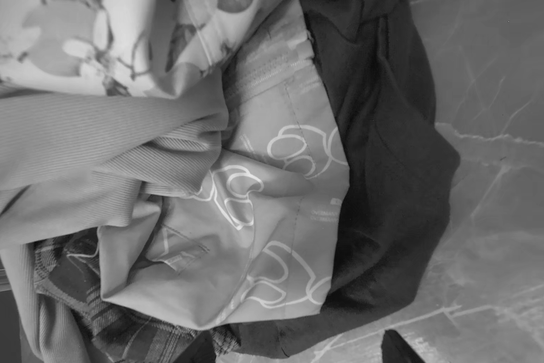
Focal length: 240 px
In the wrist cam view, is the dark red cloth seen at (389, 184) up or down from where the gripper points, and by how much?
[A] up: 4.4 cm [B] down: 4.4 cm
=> A
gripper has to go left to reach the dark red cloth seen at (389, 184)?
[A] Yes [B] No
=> B
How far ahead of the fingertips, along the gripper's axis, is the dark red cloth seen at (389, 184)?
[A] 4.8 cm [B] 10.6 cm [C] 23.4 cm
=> A
